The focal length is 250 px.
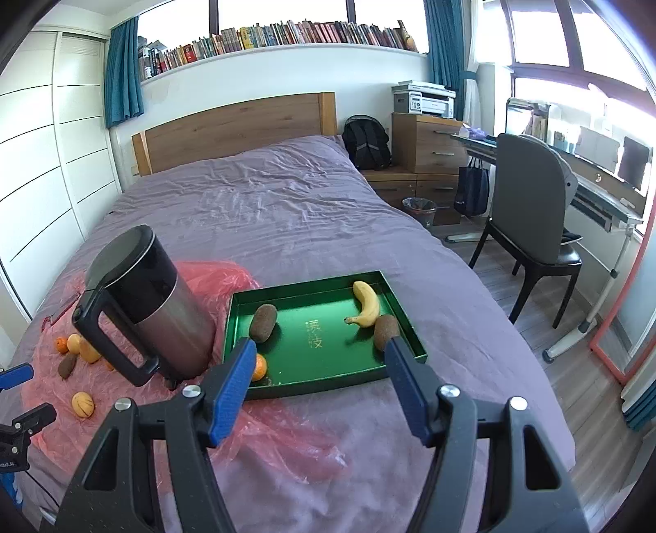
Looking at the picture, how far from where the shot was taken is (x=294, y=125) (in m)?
1.546

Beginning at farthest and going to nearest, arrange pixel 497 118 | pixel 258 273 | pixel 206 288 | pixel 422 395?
1. pixel 497 118
2. pixel 258 273
3. pixel 206 288
4. pixel 422 395

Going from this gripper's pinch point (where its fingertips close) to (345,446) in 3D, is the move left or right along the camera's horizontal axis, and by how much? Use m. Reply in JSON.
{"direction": "right", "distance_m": 0.029}

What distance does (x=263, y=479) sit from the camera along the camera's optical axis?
0.221 meters

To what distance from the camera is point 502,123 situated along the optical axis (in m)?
1.232

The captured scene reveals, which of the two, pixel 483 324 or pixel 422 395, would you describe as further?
pixel 483 324

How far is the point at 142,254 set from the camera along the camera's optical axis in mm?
254

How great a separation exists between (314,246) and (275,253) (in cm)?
10.2

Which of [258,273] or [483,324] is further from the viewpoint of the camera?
[258,273]

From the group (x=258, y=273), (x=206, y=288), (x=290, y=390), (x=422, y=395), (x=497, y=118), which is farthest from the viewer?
(x=497, y=118)

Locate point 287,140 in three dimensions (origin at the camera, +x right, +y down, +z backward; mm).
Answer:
(-225, -911, -1527)

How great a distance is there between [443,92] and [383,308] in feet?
5.825

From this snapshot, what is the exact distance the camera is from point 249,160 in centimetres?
130.5

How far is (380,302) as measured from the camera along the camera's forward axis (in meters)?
0.467

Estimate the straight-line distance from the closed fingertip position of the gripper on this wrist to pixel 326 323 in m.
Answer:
0.309

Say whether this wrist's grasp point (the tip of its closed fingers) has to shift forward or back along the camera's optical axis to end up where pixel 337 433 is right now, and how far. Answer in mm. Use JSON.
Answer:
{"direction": "forward", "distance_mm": 137}

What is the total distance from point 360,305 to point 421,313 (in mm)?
115

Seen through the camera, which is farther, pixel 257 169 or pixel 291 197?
pixel 257 169

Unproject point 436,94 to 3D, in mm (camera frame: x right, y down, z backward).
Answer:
(822, -1281, -1315)

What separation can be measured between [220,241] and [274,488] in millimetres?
653

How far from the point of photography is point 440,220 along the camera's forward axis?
176.6 centimetres

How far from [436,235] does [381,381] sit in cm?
159.2

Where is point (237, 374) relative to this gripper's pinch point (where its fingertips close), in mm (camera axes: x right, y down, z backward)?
(-34, 3, 39)

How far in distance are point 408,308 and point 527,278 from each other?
71.9 cm

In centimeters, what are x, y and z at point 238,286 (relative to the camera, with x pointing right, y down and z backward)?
(-16.3, 2.3, -48.1)

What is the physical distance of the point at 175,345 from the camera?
1.063 ft

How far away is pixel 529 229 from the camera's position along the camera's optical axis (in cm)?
71.7
